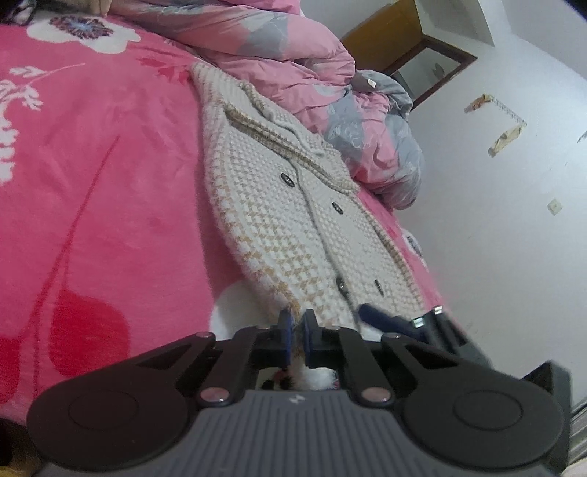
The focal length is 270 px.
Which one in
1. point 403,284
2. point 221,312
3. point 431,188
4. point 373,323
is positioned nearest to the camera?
point 221,312

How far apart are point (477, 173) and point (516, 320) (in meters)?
1.006

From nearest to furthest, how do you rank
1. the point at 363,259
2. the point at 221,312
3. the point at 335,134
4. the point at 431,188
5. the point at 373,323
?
the point at 221,312
the point at 373,323
the point at 363,259
the point at 335,134
the point at 431,188

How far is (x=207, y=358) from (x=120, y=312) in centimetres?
7.4

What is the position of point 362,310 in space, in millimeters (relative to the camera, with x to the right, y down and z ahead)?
(55, 48, 215)

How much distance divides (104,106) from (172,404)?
26.8 cm

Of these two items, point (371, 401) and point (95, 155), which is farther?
point (95, 155)

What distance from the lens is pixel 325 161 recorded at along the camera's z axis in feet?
1.977

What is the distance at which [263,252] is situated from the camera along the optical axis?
0.623 ft

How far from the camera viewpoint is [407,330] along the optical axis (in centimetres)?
19.4

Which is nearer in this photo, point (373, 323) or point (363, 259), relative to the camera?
point (373, 323)

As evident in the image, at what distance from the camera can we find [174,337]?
138mm

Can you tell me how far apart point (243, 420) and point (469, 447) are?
49mm

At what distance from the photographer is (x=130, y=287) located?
0.133 meters

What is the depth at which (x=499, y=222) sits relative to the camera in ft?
4.468

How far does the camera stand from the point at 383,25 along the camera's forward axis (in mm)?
1796

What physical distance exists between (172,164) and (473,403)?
25.9 cm

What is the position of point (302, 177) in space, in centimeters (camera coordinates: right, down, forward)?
(1.2, -12.1, 43.3)

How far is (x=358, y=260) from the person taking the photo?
37.2 cm

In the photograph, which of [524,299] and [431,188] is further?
[431,188]

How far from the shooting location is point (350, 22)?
6.227 feet

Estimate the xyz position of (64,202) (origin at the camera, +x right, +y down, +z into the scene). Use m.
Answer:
(-0.139, -0.029, 0.118)

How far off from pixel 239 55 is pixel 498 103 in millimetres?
2047
